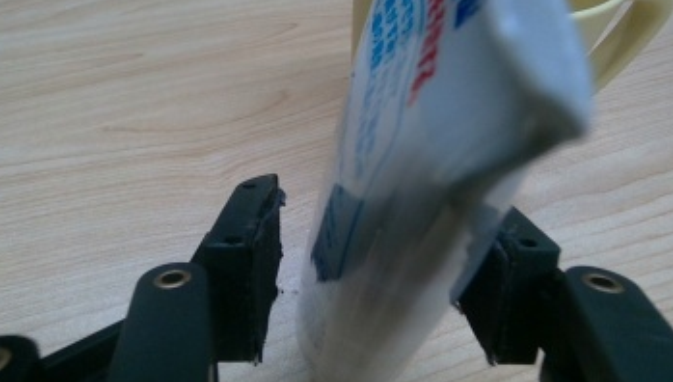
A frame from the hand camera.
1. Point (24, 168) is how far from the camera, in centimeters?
20 centimeters
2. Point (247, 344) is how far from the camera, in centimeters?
8 centimeters
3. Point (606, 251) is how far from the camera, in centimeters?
19 centimeters
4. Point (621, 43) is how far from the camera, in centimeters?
17 centimeters
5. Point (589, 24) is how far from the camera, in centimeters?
12 centimeters
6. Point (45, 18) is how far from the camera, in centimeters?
26 centimeters
